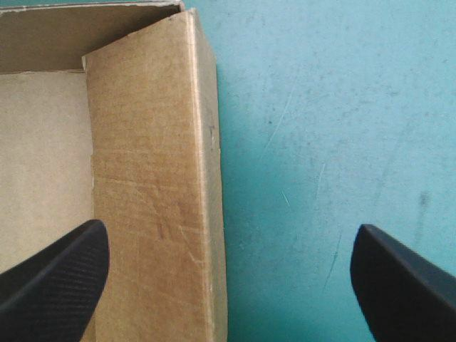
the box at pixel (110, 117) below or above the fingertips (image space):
Above.
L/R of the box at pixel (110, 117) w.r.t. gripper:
Left.
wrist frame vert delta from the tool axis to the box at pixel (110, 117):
Up 1 inch.
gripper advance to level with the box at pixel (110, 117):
3 inches.
